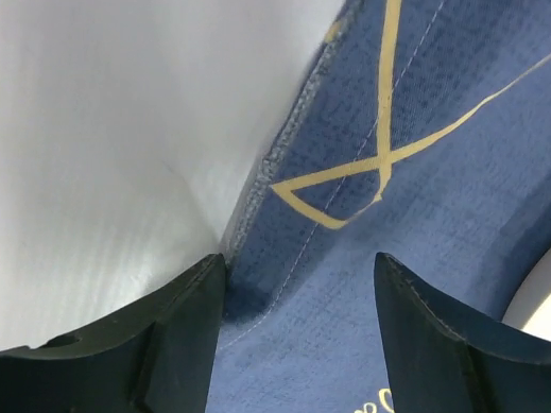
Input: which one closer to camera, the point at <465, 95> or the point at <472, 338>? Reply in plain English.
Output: Of the point at <465, 95> and the point at <472, 338>, the camera is closer to the point at <472, 338>.
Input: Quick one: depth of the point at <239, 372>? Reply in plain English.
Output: Looking through the camera, the point at <239, 372> is about 17.6 cm away.
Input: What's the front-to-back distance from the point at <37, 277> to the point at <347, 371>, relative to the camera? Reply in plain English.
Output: The extra depth of the point at <347, 371> over the point at <37, 277> is 4.4 cm.
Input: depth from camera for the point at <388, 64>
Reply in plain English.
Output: In camera coordinates, the point at <388, 64> has a depth of 11.6 cm.
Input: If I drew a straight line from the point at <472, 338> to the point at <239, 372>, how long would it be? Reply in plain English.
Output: distance from the point at <472, 338> to the point at <239, 372> is roughly 12.4 cm
